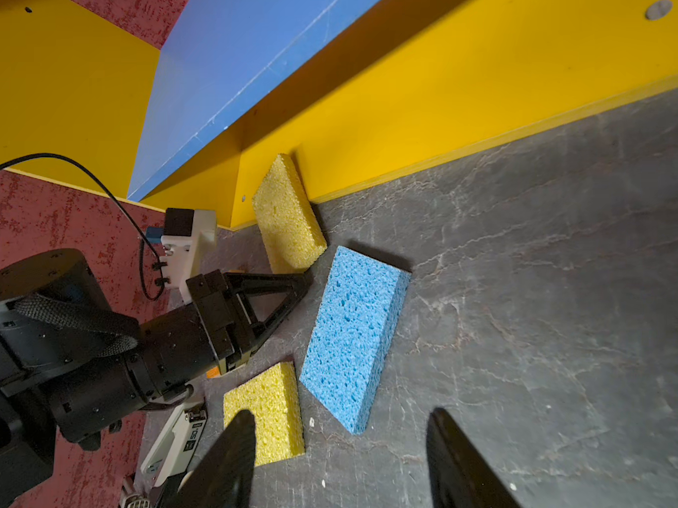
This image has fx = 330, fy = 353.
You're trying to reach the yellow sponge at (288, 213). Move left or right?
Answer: left
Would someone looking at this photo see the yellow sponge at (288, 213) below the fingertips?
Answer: no
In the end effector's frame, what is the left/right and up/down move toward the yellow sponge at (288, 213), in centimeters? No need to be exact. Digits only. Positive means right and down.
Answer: -5, 4
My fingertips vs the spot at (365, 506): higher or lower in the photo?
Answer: higher
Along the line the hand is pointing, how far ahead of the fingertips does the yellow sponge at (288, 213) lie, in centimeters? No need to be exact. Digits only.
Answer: 26
